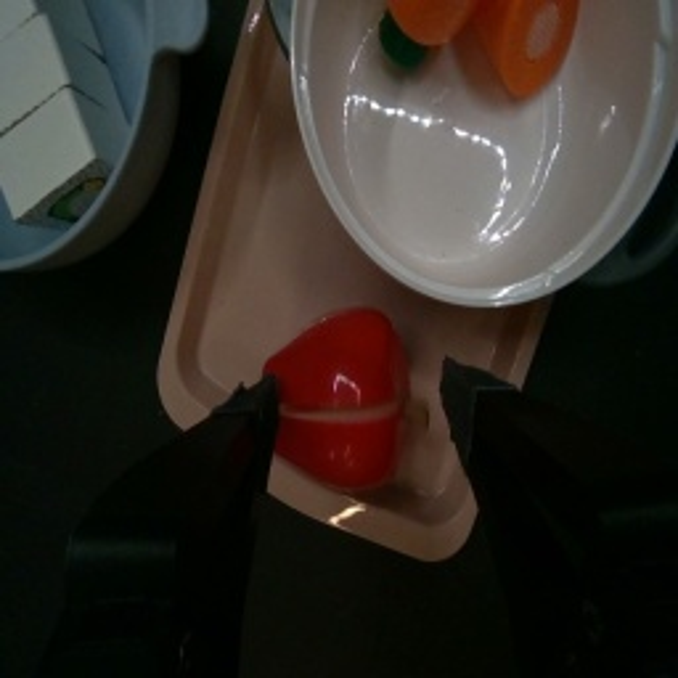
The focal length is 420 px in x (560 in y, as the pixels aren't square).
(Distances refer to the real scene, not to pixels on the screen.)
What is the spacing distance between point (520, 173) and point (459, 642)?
16.1 cm

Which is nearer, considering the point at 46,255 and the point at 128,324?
the point at 46,255

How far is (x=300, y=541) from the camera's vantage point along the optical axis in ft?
0.659

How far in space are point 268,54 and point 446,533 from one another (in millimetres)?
178

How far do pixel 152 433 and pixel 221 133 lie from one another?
4.40 inches

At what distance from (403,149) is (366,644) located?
174mm

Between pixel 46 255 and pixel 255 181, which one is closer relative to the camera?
pixel 46 255

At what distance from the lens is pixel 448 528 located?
0.607 feet

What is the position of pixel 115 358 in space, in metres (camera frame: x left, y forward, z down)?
(0.110, 0.204, 0.007)

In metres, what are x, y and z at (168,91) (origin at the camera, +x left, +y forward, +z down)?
(0.062, 0.149, -0.068)

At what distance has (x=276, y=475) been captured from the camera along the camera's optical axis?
19.5cm

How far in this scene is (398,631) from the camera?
7.76 inches

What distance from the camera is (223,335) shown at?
0.196 m

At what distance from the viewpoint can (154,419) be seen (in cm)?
20.3

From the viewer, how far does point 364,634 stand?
0.200 metres

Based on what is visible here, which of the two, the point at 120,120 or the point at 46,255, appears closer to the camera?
the point at 46,255

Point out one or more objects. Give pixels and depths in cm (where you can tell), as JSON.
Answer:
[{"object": "plate", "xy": [229, 252], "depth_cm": 19.2}, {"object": "white bowl", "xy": [488, 189], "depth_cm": 17.6}, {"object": "apple", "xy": [340, 401]}]

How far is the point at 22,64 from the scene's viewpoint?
14.5cm
